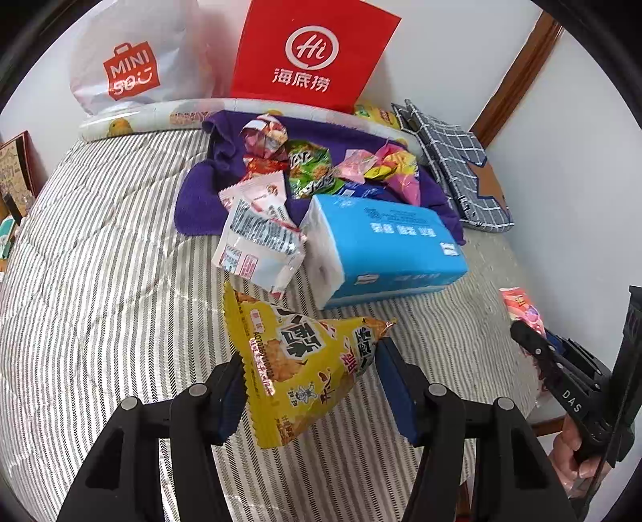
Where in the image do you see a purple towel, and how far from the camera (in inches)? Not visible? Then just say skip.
(200, 192), 7.5 inches

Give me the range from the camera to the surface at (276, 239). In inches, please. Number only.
7.1

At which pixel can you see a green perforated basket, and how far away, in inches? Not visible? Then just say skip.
skip

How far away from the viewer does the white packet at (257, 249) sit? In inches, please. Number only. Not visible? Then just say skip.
7.1

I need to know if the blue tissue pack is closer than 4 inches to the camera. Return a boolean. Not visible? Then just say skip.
False

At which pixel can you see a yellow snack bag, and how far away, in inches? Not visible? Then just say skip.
(297, 361), 3.6 inches

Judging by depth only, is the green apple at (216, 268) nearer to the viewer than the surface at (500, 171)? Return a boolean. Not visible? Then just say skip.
skip

